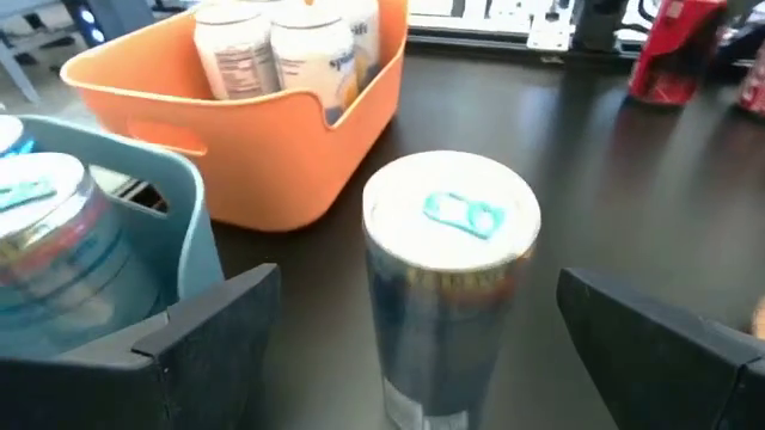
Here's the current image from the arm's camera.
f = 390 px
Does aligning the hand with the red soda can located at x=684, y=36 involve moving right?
Yes.
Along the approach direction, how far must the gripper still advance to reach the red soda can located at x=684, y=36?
32.5 centimeters.
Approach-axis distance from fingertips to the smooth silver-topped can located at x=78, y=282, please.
1.9 centimeters.
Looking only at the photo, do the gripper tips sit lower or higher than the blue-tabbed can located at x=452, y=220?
Lower.
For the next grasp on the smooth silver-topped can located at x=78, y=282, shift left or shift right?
Left.
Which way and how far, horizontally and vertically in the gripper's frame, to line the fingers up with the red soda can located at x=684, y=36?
Right by 28.5 centimeters; up by 9.6 centimeters.
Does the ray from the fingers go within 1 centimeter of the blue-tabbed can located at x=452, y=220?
No.
